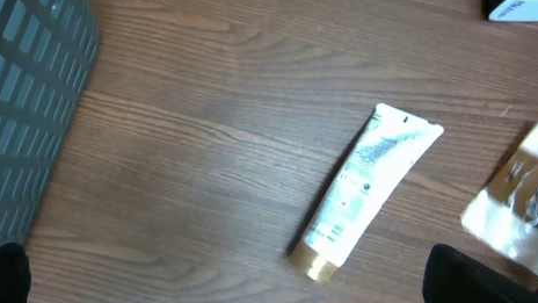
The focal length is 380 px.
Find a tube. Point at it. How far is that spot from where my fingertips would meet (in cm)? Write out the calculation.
Where the fingertips would meet: pixel (218, 265), depth ≈ 9.5 cm
Tube: pixel (399, 135), depth ≈ 41.1 cm
Ahead = object depth − fingertip depth = 41.1 − 9.5 = 31.6 cm
Right of the fingertips ≈ 19.5 cm
Down from the fingertips ≈ -3.1 cm
Distance = √(ahead² + right² + down²) = √(31.6² + 19.5² + (-3.1)²) = 37.3 cm
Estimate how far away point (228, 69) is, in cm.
45.4
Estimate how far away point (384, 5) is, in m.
0.47
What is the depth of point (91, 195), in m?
0.43
